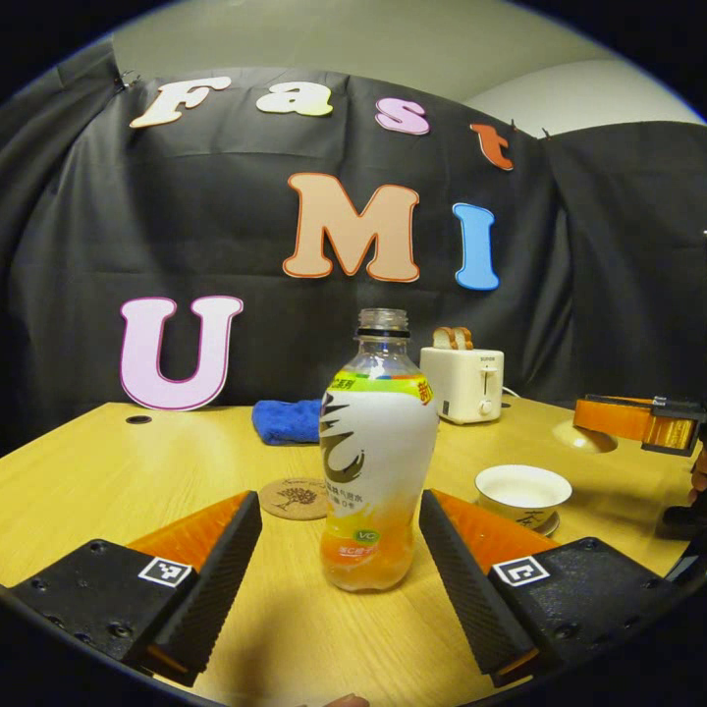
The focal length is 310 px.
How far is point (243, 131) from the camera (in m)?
0.561
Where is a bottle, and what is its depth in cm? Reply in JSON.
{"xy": [377, 462], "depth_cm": 14.7}
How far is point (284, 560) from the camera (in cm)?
21.5
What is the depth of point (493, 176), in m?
0.777
